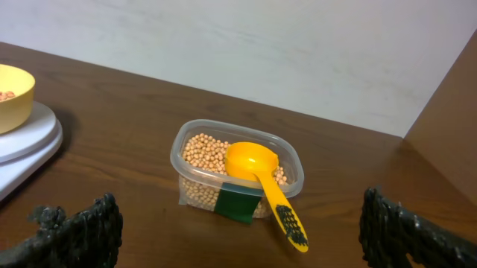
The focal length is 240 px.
**How much should the end effector move right or left, up or down, and forward or back to get to the pale-yellow bowl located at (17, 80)? I need it in millimeters. A rough figure will do.**
left by 279mm, then up by 5mm, then forward by 230mm

**If you want to line up with the white scale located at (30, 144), is it a left or a right move?**
left

**If the gripper were to line up with the scoop located at (250, 159), would it shift left or right?**
right

